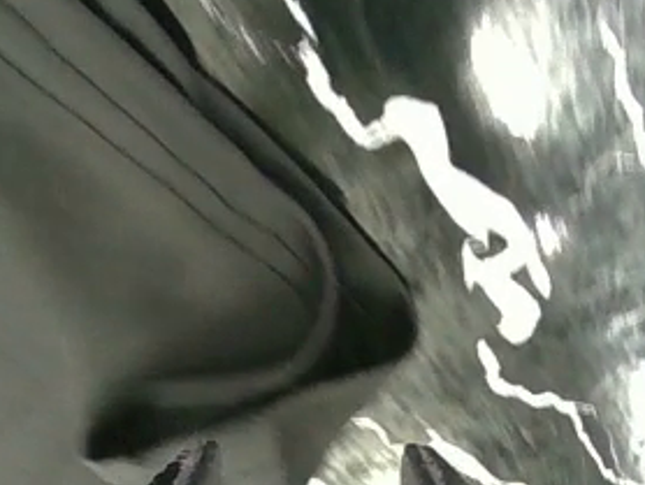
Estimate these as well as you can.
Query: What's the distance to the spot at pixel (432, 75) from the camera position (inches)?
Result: 5.7 in
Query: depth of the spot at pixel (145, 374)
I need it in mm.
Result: 176 mm
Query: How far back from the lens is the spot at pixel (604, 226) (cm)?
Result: 15.8 cm
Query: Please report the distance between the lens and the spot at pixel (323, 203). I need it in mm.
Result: 156 mm
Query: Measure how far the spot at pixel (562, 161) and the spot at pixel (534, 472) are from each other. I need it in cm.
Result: 7.3 cm
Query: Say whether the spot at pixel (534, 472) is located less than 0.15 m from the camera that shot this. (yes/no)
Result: no
